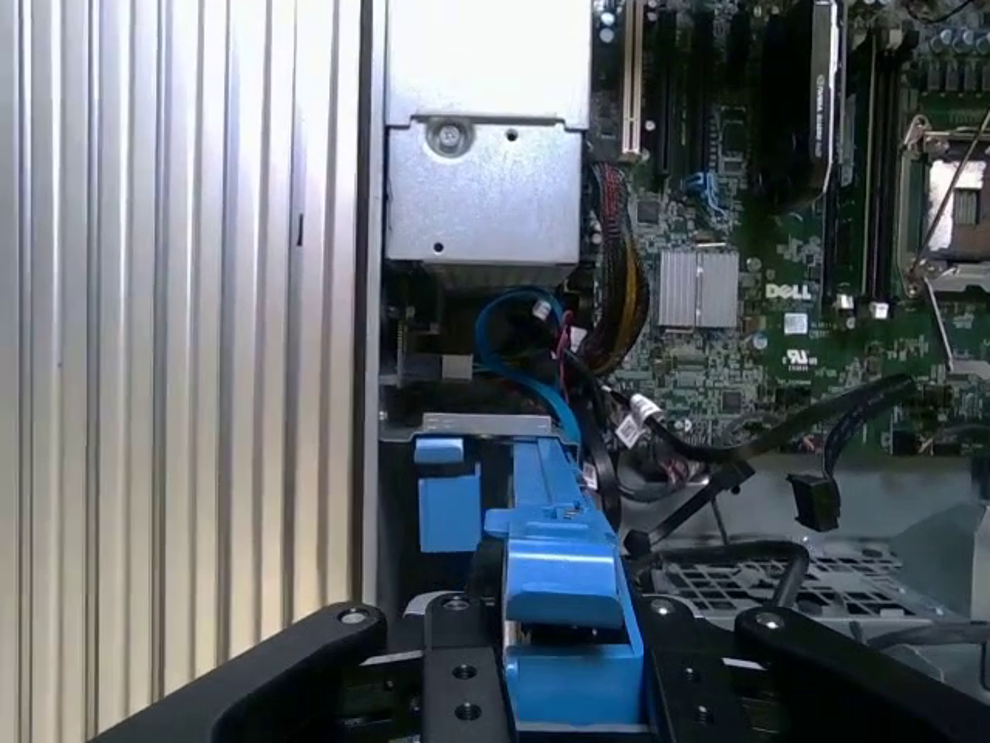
**Question:** Tell me the width of the black connector at x=815, y=491 in the real world. No need to be exact.
**Answer:** 11 mm

**Question:** What's the distance to the black connector at x=815, y=491 from the camera position? No need to be exact.
**Answer:** 165 mm

